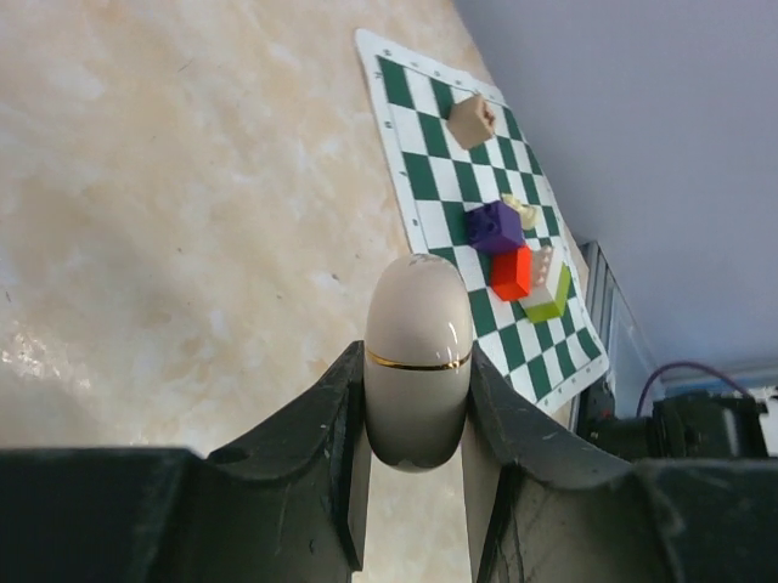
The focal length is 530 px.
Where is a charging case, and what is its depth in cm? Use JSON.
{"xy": [416, 321], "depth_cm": 10.2}
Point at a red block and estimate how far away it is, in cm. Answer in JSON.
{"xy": [511, 273], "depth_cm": 44.3}
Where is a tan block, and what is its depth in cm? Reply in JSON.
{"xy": [473, 122], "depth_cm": 44.7}
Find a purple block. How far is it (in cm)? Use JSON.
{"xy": [494, 226], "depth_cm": 41.8}
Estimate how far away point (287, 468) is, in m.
0.067
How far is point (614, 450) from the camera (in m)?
0.498
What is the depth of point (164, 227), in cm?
22.1
